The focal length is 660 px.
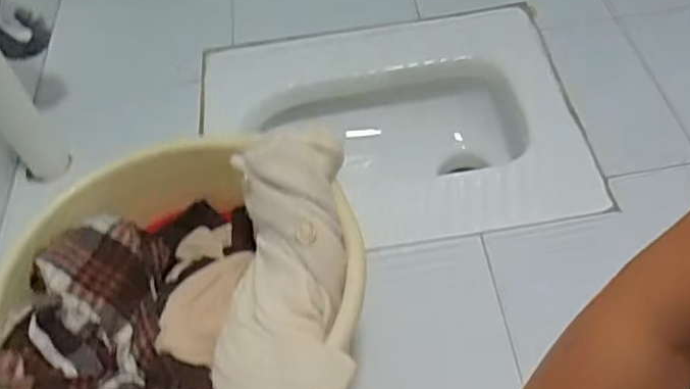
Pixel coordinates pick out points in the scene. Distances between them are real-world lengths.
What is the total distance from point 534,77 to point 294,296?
62.9 centimetres

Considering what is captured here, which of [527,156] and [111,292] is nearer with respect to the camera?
[111,292]

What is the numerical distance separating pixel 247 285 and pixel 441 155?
0.549 m

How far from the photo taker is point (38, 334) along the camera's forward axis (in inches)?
21.85

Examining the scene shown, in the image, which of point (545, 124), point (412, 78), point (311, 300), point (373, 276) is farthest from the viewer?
point (412, 78)

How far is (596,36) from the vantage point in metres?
1.089

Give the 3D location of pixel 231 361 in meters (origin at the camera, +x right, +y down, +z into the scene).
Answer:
(-0.092, 0.137, 0.549)

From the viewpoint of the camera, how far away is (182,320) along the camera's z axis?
23.42 inches

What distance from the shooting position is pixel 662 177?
810mm

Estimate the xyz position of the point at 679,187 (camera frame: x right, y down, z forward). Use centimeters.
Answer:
(41.8, -0.9, 79.8)

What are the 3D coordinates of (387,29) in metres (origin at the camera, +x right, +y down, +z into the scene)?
(0.069, -0.265, 1.058)

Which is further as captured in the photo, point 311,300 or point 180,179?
point 180,179

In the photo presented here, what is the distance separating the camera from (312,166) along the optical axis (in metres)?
0.599

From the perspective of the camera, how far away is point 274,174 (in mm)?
585

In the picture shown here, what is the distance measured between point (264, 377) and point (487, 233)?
0.380 metres

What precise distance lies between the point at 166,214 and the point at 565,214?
1.542ft

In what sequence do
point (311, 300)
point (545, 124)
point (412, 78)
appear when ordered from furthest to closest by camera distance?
point (412, 78)
point (545, 124)
point (311, 300)

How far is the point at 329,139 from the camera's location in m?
1.035

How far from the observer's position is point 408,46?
109.1cm

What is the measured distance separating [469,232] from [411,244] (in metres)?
0.074

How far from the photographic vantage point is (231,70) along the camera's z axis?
109.3 cm

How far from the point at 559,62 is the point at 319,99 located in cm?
40.0

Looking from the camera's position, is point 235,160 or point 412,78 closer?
point 235,160
